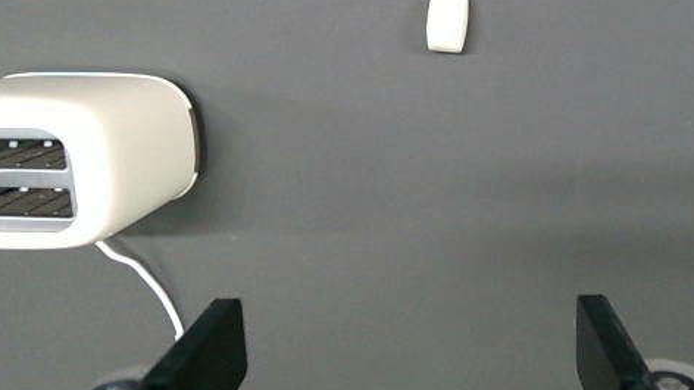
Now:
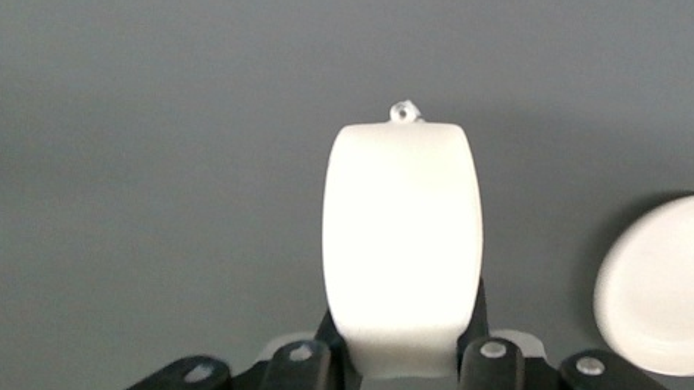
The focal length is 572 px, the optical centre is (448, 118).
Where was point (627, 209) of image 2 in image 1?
out of view
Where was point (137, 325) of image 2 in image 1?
[488, 317]
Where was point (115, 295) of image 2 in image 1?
[470, 291]
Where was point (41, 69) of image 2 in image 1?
[414, 109]
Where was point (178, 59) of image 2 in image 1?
[517, 86]
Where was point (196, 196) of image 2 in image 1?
[534, 198]
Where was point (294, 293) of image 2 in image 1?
[619, 276]
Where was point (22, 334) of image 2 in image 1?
[399, 330]
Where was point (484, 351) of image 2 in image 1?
on the gripper
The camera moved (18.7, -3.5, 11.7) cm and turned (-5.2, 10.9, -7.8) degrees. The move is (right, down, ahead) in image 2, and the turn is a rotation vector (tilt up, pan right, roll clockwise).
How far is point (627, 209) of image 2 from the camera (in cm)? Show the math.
In image 1: out of view, so can't triangulate
Depth ≈ 53.9 cm
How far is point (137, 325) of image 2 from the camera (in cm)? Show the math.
In image 1: (488, 317)
Lens distortion: small
Without the rotation = (488, 317) rotated by (5.2, -10.9, 7.8) degrees = (356, 258)
Disparity in x = 356 − 137 = 219 px
Pixels from centre = 356 − 448 = -92 px
Depth = (focal length × move right − pixels from centre × move ahead) ÷ disparity = (572 × 18.7 − (-92) × 11.7) ÷ 219 = (10696.4 − (-1076.4)) ÷ 219 = 11772.8 ÷ 219 = 53.8 cm
